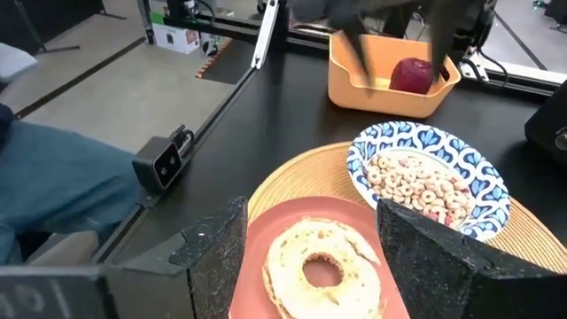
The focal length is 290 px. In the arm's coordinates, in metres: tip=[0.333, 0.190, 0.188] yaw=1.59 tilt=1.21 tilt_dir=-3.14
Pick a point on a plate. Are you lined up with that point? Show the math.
Plate: at (283, 217)
Where the gripper would land if lowered vertically: below the image
Offset right in the image ≈ -0.008 m
Offset up in the image ≈ 0.122 m
Image right, in the arm's axes = (cos(yaw), sin(yaw)) = (cos(1.59), sin(1.59)) = (-0.019, 1.000)
Image up, in the arm's axes = (-sin(yaw), cos(yaw)) = (-1.000, -0.019)
Move = offset right × image right + offset up × image up = -0.008 × (-0.019, 1.000) + 0.122 × (-1.000, -0.019) = (-0.122, -0.010) m
Target = tip + move = (0.333, 0.190) + (-0.122, -0.010) = (0.211, 0.180) m
Distance to move = √((-0.122)² + (-0.010)²) = 0.122 m
Lined up (within 0.02 m)? 0.122 ≥ 0.02, so no
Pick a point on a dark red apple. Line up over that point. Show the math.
Dark red apple: at (409, 75)
Where the gripper would land if lowered vertically: below the image
Offset right in the image ≈ 0.185 m
Offset up in the image ≈ 0.361 m
Image right, in the arm's axes = (cos(yaw), sin(yaw)) = (cos(1.59), sin(1.59)) = (-0.019, 1.000)
Image up, in the arm's axes = (-sin(yaw), cos(yaw)) = (-1.000, -0.019)
Move = offset right × image right + offset up × image up = 0.185 × (-0.019, 1.000) + 0.361 × (-1.000, -0.019) = (-0.365, 0.178) m
Target = tip + move = (0.333, 0.190) + (-0.365, 0.178) = (-0.032, 0.368) m
Distance to move = √((-0.365)² + 0.178²) = 0.406 m
Lined up before moving (within 0.02 m)? 0.406 ≥ 0.02, so no
